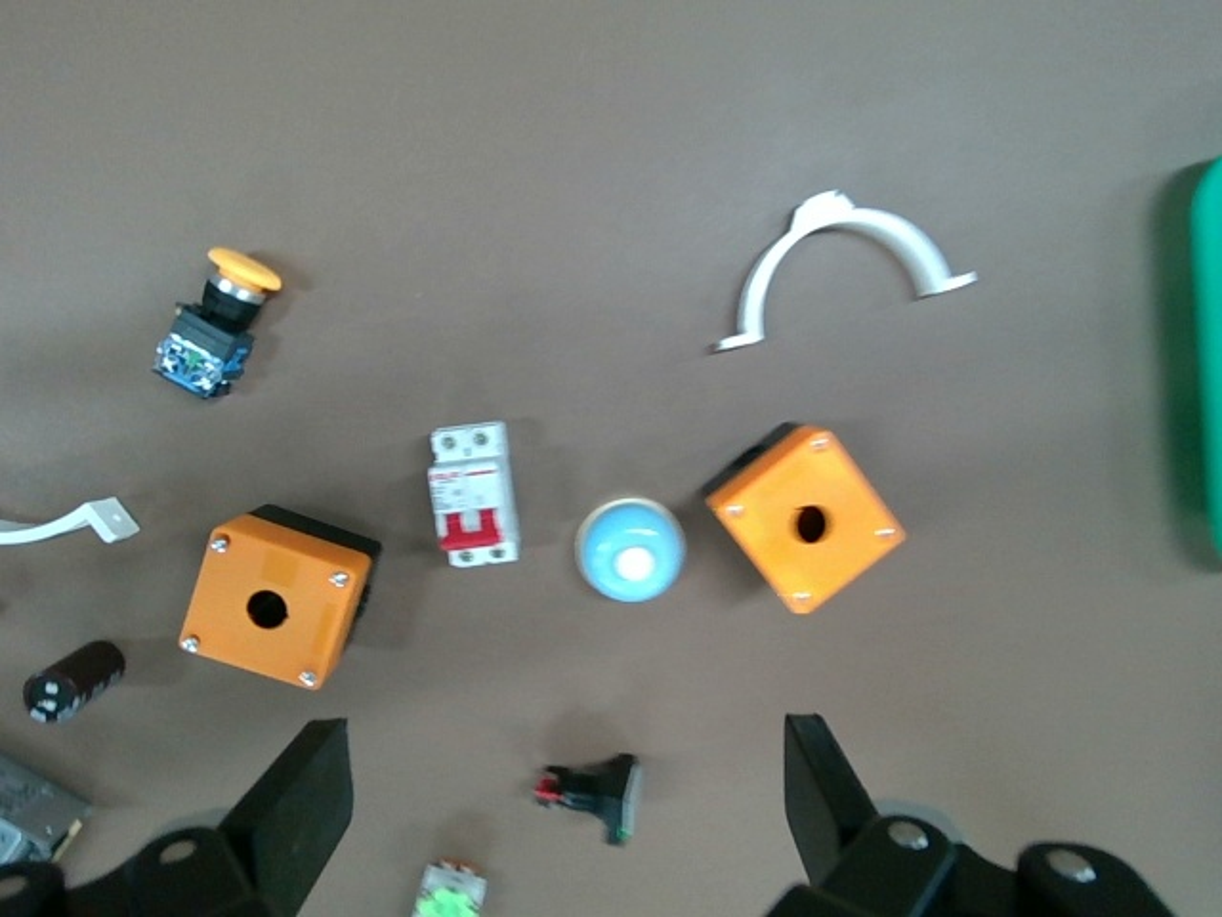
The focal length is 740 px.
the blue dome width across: 6 centimetres
